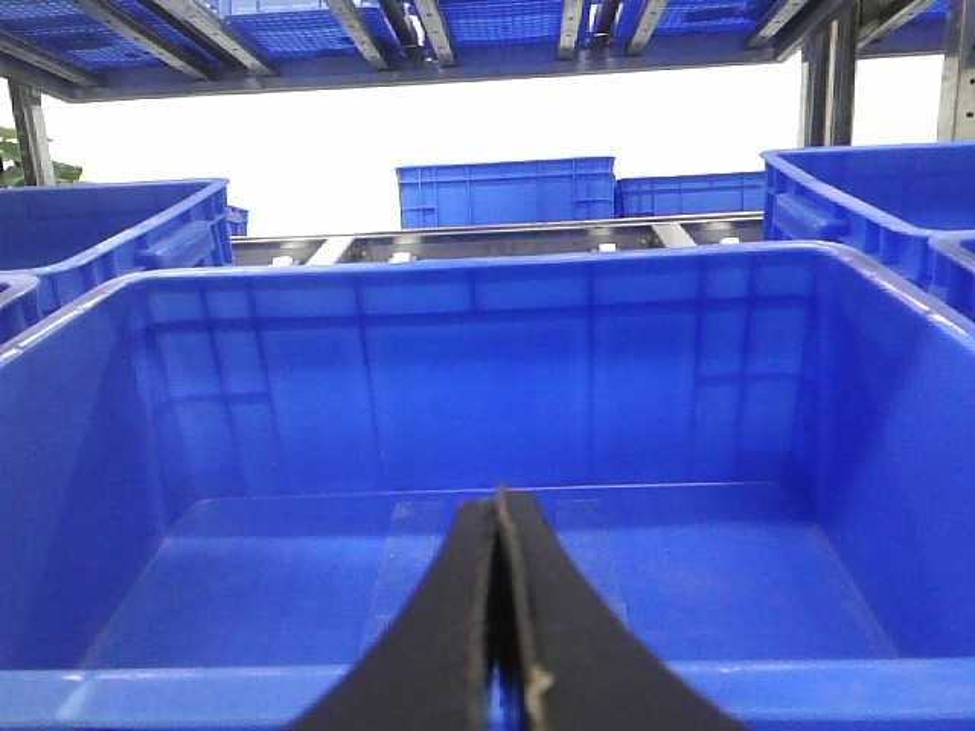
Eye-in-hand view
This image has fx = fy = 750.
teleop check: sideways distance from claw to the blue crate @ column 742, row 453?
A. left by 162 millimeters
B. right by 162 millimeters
B.
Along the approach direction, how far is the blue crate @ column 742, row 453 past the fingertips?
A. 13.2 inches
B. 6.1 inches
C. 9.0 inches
A.
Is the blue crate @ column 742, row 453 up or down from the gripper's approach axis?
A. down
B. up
A.
